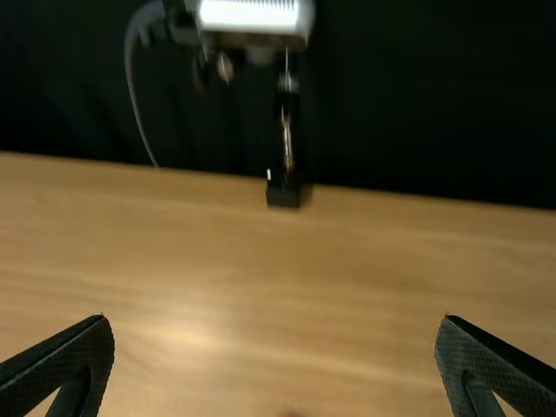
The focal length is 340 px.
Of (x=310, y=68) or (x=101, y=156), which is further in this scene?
(x=101, y=156)

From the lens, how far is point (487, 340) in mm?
74

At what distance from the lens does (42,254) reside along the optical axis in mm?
451

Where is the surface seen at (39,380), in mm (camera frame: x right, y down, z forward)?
(-47, 34, 68)

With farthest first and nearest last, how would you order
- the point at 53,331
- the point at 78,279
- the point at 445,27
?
1. the point at 78,279
2. the point at 53,331
3. the point at 445,27

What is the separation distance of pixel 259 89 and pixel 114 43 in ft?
0.67

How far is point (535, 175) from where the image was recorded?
46.2cm

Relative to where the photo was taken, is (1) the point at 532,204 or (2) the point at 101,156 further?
(2) the point at 101,156

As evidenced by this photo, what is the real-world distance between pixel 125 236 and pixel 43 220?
140 millimetres

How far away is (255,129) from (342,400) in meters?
0.34

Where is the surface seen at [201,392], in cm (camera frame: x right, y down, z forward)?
(-7.0, 18.1, 33.2)

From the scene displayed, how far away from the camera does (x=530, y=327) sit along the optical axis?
34.4 centimetres

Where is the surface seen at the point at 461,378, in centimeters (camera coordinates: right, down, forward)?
(4.6, 4.1, 8.1)

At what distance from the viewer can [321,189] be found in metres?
0.48

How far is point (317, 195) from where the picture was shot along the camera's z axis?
47.5 centimetres

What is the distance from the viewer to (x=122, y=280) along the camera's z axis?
1.370ft

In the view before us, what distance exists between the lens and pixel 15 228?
1.588 ft

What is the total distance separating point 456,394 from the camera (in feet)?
0.27

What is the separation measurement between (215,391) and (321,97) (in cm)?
36.6

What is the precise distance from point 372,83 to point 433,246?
215 millimetres

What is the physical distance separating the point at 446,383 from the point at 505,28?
1.337ft

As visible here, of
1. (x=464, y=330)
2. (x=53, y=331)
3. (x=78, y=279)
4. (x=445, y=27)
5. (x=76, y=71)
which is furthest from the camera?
(x=76, y=71)

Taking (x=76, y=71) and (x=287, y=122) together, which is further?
(x=76, y=71)
